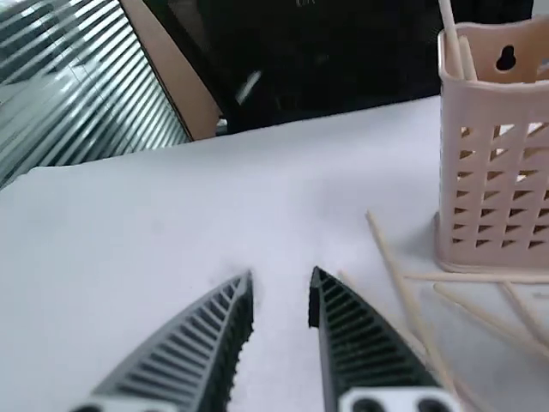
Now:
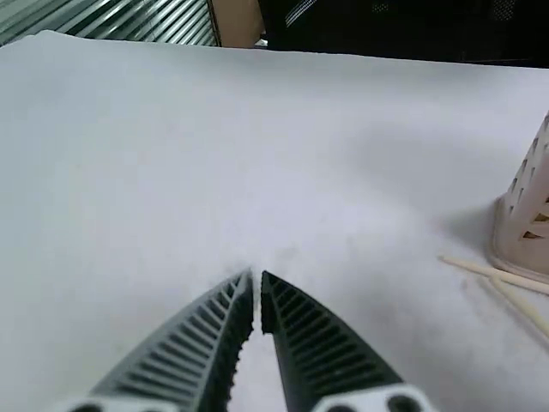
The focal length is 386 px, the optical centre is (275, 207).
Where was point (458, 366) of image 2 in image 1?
[430, 362]
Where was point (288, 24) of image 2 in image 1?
[240, 101]
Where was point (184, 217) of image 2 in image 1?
[187, 299]
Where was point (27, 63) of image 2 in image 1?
[24, 201]
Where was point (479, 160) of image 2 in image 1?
[413, 185]
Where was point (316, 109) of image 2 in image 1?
[275, 176]
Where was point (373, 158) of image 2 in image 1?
[329, 206]
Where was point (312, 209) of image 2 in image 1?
[289, 263]
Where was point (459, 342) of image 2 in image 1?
[427, 341]
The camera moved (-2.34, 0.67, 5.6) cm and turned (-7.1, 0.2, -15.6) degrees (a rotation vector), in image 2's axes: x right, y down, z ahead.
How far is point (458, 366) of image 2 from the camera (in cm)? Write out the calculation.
Same point in image 1: (430, 362)
Lens distortion: small
Without the rotation = (430, 362) rotated by (7.1, -0.2, 15.6) degrees = (383, 343)
Disparity in x = 383 - 458 = -75 px
Pixels from centre = 383 - 275 = 108 px
Depth = (focal length * move right - pixels from centre * move ahead) / disparity = (386 * (-2.34) - 108 * 5.6) / (-75) = (-903.24 - 604.8) / (-75) = -1508.04 / (-75) = 20.1 cm
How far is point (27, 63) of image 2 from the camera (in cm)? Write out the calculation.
Same point in image 1: (24, 201)
Lens distortion: small
Without the rotation = (24, 201) rotated by (7.1, -0.2, 15.6) degrees = (35, 84)
Disparity in y = 84 - 63 = 21 px
Pixels from centre = 84 - 207 = -123 px
Depth = (focal length * move down - pixels from centre * move ahead) / disparity = (386 * 0.67 - (-123) * 5.6) / 21 = (258.62 - (-688.8)) / 21 = 947.42 / 21 = 45.1 cm
